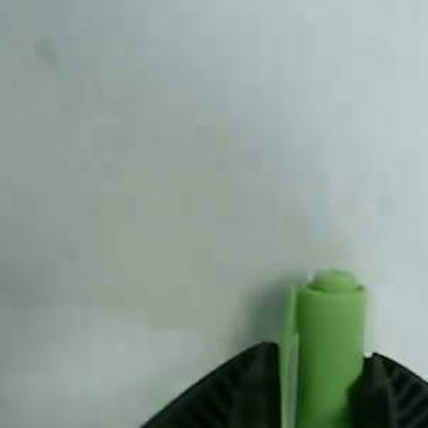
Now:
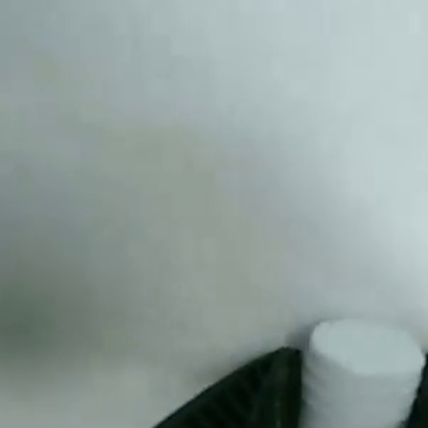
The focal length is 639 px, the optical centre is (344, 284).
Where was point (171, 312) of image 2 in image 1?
out of view
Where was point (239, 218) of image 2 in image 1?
out of view
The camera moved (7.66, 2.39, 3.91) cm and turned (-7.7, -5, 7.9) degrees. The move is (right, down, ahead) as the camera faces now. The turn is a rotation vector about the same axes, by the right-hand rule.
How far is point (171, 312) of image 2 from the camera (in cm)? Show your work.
Same point in image 1: out of view, so can't triangulate
Estimated depth: about 14.5 cm
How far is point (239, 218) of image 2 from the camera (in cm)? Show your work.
Same point in image 1: out of view, so can't triangulate
Estimated depth: about 13.7 cm
